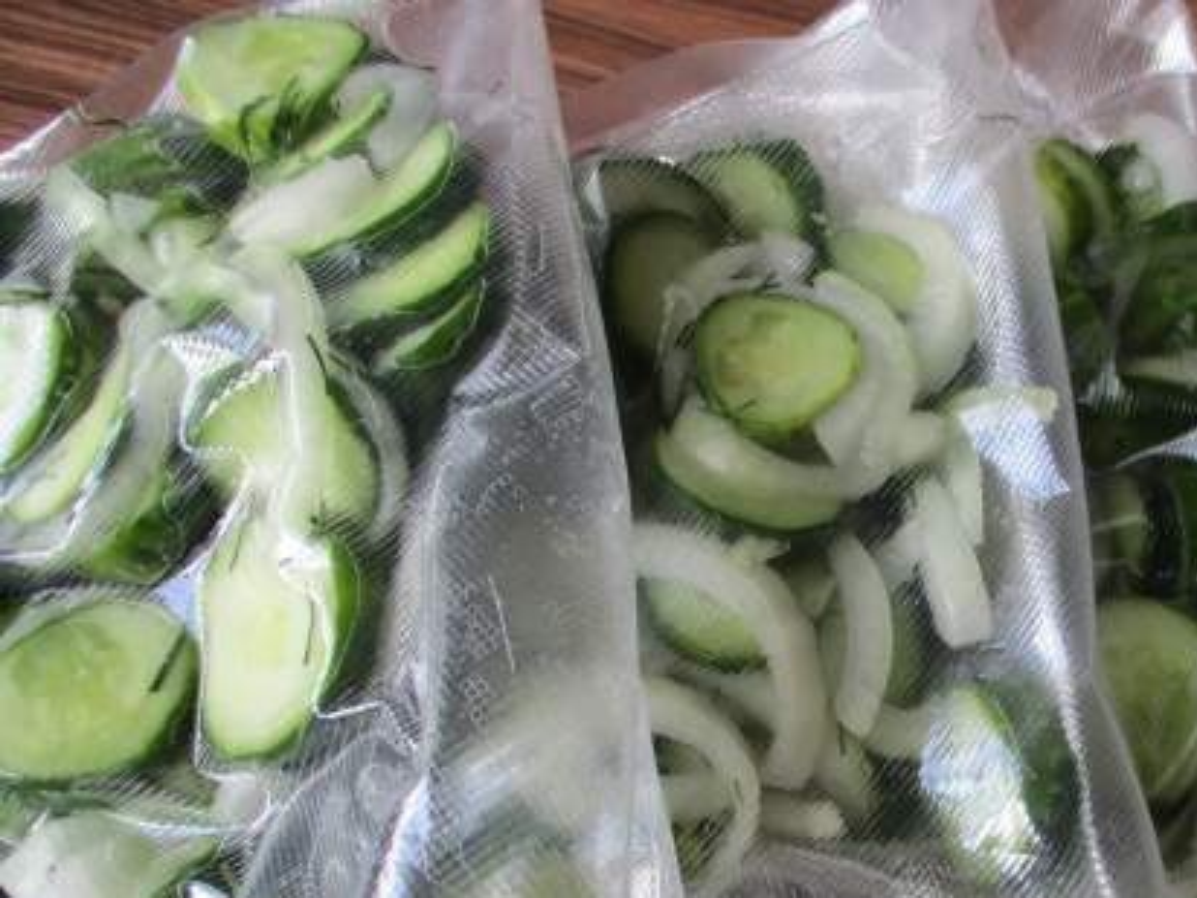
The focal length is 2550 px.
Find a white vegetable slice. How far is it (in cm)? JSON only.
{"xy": [762, 626], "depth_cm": 52.2}
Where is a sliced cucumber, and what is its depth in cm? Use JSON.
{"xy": [271, 634], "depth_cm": 50.1}
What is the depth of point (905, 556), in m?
0.543
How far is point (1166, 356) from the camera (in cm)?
61.6
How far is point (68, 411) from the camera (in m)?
0.527
